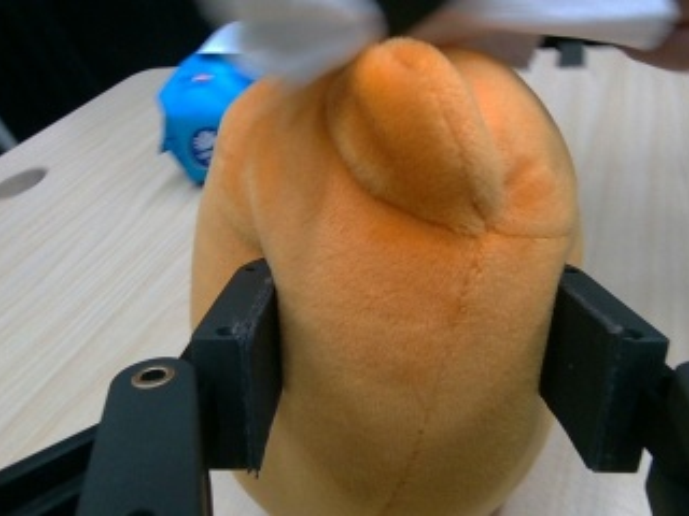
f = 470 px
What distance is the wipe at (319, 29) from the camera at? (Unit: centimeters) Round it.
~8 cm
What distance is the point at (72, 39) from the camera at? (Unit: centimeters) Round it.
~142 cm
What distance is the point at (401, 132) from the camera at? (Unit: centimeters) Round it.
~7 cm
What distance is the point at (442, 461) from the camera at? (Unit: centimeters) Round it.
~8 cm
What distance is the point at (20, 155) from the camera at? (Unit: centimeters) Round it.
~47 cm
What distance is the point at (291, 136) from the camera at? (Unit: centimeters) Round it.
~8 cm
